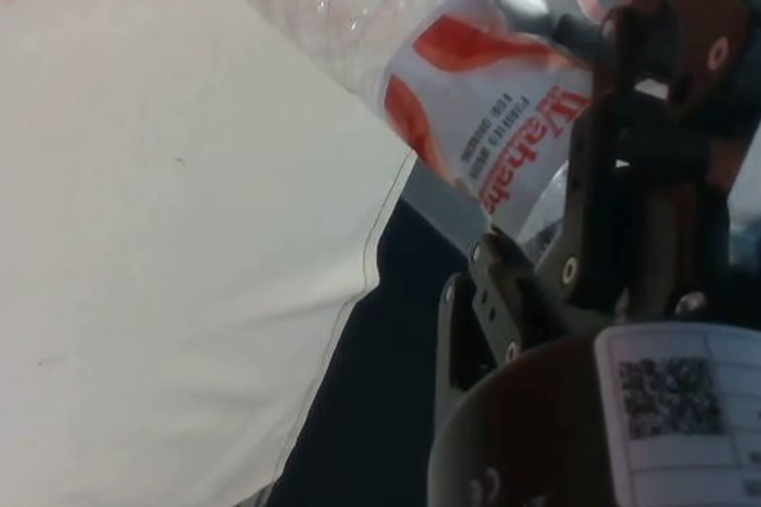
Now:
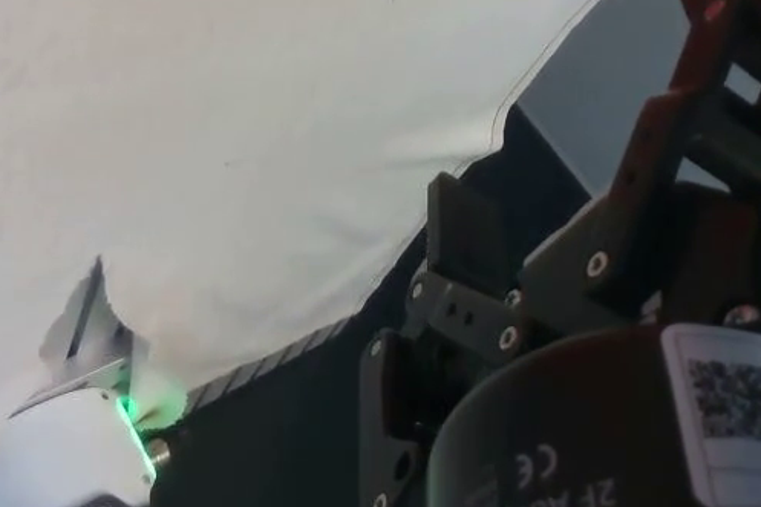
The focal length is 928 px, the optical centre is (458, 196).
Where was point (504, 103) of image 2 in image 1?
[370, 236]
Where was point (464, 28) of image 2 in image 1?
[286, 176]
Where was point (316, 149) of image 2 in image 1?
[151, 326]
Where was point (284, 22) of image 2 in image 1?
[51, 210]
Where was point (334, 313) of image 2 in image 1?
[250, 484]
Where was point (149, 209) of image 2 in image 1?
out of view
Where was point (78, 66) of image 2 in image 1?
out of view
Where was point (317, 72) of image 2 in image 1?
[119, 251]
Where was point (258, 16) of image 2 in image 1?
[14, 210]
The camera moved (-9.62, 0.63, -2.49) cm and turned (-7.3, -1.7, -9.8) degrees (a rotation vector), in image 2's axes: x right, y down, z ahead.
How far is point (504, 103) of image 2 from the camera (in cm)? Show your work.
In image 1: (370, 236)
Lens distortion: small
With the camera's turn undone = (370, 236) rotated by (7.3, 1.7, 9.8) degrees = (402, 105)
Parallax in x = 402 − 504 = -102 px
Pixels from centre = 402 − 458 = -56 px
Depth = (focal length × move right − pixels from centre × move ahead) / parallax = (928 × (-9.62) − (-56) × (-2.49)) / (-102) = (-8927.36 − 139.44) / (-102) = -9066.8 / (-102) = 88.9 cm
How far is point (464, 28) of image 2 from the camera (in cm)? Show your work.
In image 1: (286, 176)
Lens distortion: small
With the camera's turn undone = (286, 176) rotated by (7.3, 1.7, 9.8) degrees = (328, 31)
Parallax in x = 328 − 464 = -136 px
Pixels from centre = 328 − 458 = -130 px
Depth = (focal length × move right − pixels from centre × move ahead) / parallax = (928 × (-9.62) − (-130) × (-2.49)) / (-136) = (-8927.36 − 323.7) / (-136) = -9251.06 / (-136) = 68.0 cm
